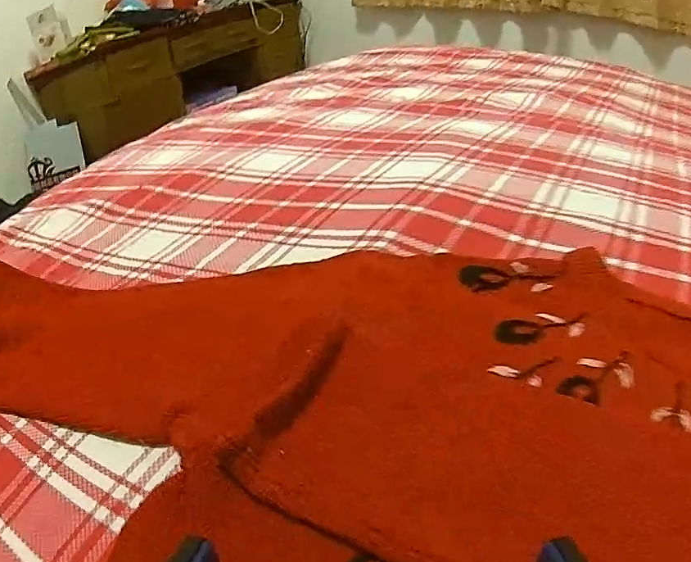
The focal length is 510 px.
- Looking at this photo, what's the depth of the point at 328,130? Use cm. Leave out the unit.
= 60.9
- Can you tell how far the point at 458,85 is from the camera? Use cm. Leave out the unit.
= 77.8
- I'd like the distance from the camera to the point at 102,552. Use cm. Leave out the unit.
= 18.0
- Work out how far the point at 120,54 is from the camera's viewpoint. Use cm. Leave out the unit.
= 158.5
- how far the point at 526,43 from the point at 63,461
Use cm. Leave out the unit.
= 212.5
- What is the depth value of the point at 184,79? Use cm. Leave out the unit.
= 203.6
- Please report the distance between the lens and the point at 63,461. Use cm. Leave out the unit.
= 23.1
